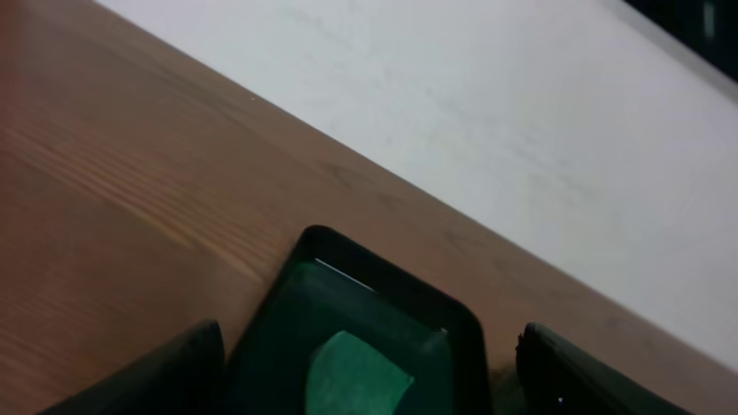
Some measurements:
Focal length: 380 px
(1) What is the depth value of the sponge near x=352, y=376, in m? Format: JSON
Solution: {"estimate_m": 0.244}
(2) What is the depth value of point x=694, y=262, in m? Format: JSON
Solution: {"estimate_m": 0.650}
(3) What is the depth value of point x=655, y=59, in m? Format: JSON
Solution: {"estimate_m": 0.498}
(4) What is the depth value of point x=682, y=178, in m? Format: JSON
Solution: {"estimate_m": 0.573}
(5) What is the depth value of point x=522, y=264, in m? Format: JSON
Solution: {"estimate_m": 0.607}
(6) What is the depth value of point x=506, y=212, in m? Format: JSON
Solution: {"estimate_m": 0.632}
